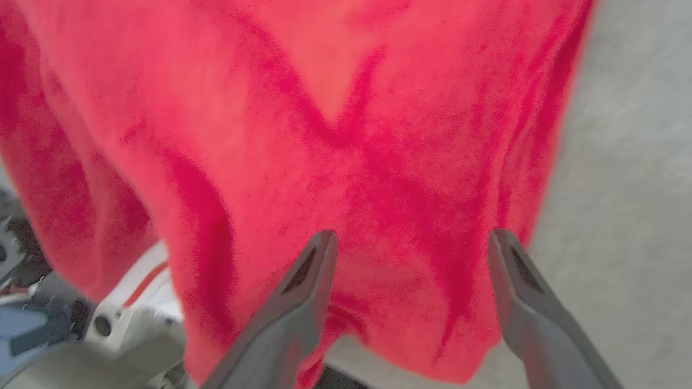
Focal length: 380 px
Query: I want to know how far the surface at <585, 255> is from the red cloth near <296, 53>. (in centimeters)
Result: 13.4
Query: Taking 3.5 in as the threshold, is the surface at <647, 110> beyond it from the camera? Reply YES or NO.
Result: YES
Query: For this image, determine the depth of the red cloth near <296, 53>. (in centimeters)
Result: 14.4
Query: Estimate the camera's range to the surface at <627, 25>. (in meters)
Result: 0.112
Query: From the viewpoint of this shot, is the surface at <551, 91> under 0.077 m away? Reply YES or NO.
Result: NO
